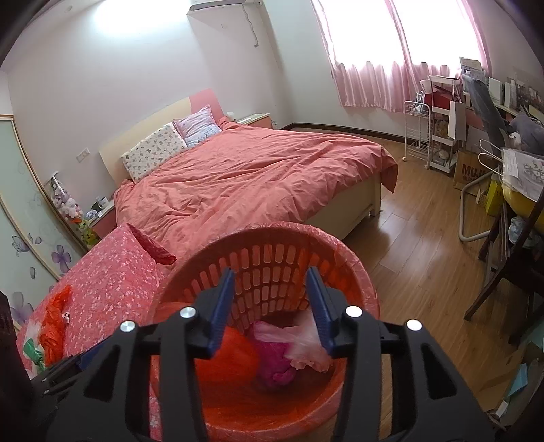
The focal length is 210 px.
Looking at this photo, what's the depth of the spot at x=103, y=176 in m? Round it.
1.8 m
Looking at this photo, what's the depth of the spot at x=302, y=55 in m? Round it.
2.0 m
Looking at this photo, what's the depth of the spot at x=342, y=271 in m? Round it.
0.2 m
